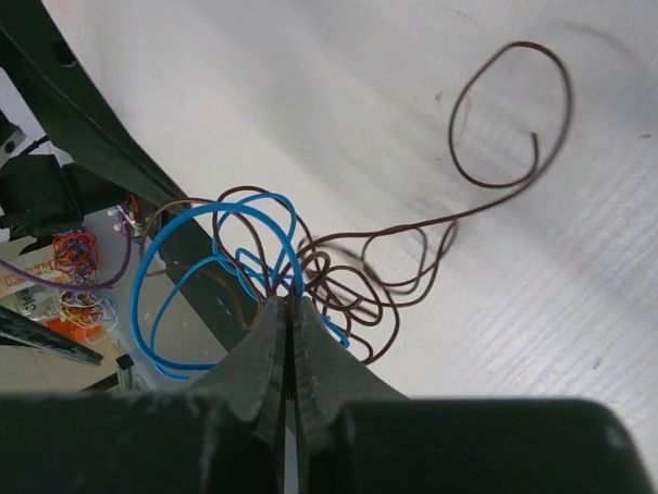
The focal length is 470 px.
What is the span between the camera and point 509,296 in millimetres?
237

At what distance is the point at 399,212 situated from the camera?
26.8 centimetres

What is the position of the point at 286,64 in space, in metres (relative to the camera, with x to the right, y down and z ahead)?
(-0.027, -0.113, 0.291)

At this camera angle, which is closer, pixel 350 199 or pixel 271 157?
pixel 350 199

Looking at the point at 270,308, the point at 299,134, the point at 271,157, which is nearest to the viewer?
the point at 270,308

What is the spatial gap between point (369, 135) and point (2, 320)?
0.195 m

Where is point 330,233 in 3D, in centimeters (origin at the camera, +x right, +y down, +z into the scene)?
(0.0, -0.9, 31.9)

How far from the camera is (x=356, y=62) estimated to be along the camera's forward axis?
0.253m

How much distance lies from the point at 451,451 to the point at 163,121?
45.6 centimetres

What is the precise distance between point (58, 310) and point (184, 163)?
617 millimetres

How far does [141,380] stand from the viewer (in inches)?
34.20

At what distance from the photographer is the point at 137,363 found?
85.8 centimetres

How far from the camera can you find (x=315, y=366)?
88 mm

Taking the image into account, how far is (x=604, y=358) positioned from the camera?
8.45 inches

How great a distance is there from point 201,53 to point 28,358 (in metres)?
2.862

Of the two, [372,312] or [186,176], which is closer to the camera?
[372,312]

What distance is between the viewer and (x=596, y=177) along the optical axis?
19.1 centimetres

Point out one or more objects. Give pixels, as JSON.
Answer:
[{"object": "cables", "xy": [290, 260]}]
